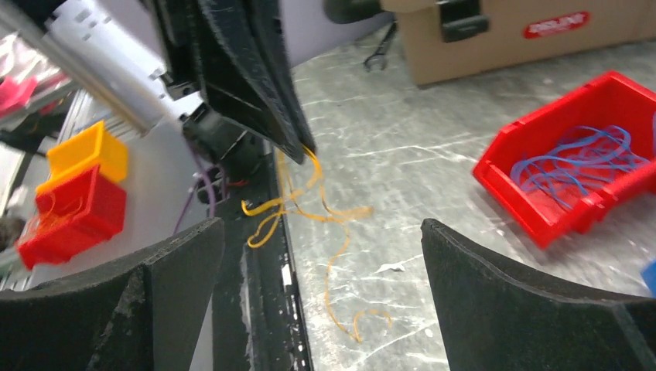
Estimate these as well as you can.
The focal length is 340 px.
Which one is closer to the lens, the spot at (244, 47) or the spot at (406, 275), in this image?

The spot at (244, 47)

Which one is closer to the lens, the spot at (613, 35) or the spot at (545, 345), in this image?

The spot at (545, 345)

Which one is closer to the lens, the spot at (618, 231) or the spot at (264, 174), in this image?

The spot at (618, 231)

Taking 17 cm as the threshold, is the spot at (277, 311) beyond it from the camera? Write 1 for yes and 0 for no.

1

How far do you reckon the spot at (618, 231) is from the spot at (244, 47)? Roughly is fine.

41 cm

